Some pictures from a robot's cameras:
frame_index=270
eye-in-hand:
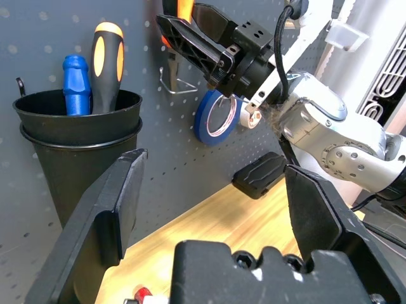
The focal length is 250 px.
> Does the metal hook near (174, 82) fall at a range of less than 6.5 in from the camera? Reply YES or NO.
NO
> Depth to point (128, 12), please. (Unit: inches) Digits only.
9.8
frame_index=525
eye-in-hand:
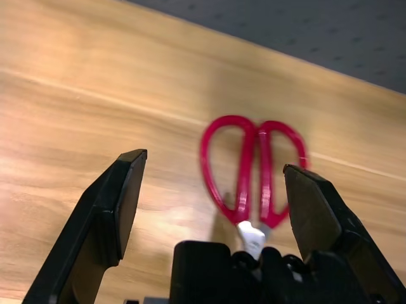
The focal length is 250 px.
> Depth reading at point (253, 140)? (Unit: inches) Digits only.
7.4
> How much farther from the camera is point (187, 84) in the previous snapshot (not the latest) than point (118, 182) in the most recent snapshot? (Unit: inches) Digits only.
10.0
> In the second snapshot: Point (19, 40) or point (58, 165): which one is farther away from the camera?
point (19, 40)
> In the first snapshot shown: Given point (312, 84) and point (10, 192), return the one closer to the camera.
point (10, 192)
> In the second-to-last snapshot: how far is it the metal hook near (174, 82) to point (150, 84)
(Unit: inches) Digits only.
1.4
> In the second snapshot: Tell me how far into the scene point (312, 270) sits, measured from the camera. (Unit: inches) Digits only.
2.4
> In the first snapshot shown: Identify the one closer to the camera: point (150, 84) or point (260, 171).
point (150, 84)
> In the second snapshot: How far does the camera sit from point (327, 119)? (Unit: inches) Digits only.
8.0
